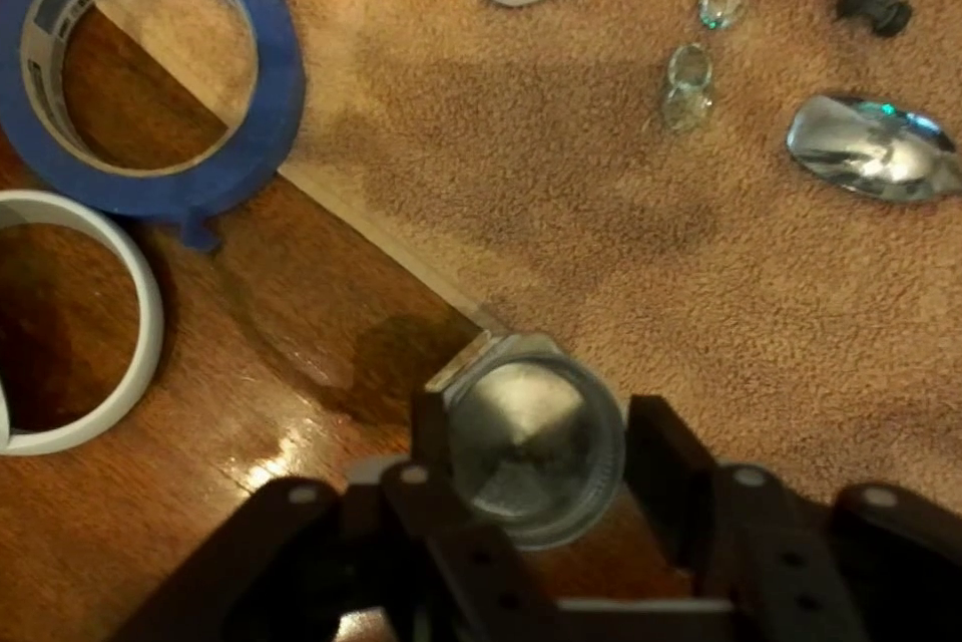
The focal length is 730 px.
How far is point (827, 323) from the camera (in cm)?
29.2
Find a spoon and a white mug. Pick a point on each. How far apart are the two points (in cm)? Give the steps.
Spoon: at (869, 147), depth ≈ 28.8 cm
White mug: at (43, 321), depth ≈ 28.0 cm
Difference across the image ≈ 32.6 cm
Depth difference = 28.8 - 28.0 = 0.8 cm
Total distance = √(difference across the image² + depth difference²) = √(32.6² + 0.8²) = 32.6 cm
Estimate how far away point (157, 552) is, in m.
0.282
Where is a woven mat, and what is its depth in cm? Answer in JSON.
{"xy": [675, 240], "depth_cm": 28.8}
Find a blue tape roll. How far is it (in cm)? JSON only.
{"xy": [147, 99], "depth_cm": 28.1}
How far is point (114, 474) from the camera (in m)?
0.281
